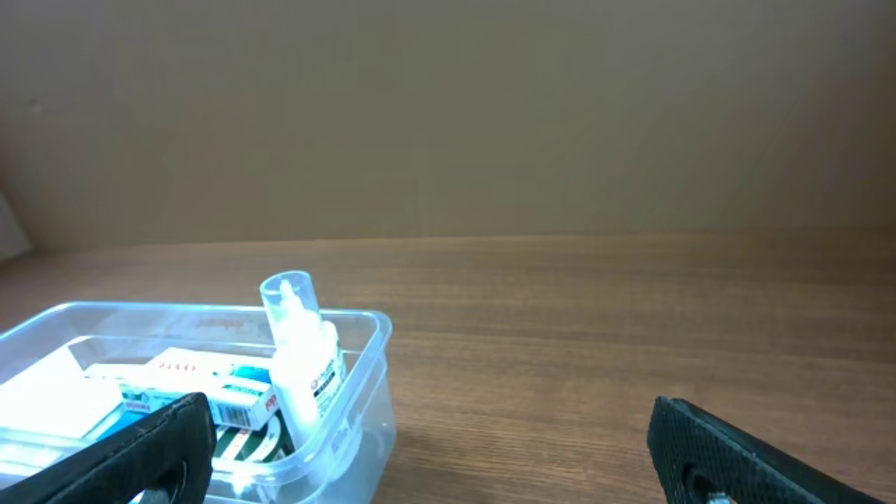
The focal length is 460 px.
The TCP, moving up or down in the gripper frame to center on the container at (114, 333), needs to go 16 centimeters down.
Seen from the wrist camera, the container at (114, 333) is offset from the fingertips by 29 centimeters left.
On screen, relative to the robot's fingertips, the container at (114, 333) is higher.
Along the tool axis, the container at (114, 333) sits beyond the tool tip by 25 centimeters.
